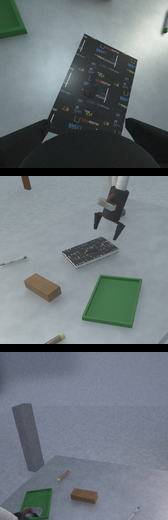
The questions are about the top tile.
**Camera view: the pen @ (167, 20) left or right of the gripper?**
My answer: right.

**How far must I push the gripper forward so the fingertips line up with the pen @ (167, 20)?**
About 211 mm, forward only.

